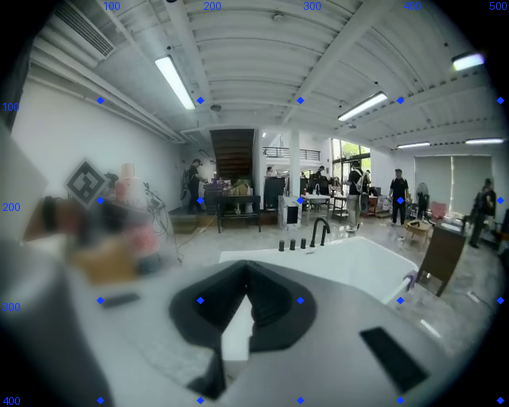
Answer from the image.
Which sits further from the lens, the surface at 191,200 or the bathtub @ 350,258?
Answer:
The surface at 191,200.
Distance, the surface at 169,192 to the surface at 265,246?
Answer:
3.05m.
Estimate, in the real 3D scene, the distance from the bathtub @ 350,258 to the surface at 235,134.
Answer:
3.78m.
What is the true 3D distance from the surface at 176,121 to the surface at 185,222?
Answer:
2.63m.
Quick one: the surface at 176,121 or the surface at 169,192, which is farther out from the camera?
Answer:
The surface at 169,192.
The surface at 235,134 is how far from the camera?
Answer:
3.28m.
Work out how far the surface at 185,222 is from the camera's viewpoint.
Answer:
2.87m.
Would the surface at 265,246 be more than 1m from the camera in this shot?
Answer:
Yes.
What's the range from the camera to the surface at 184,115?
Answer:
2.26m.
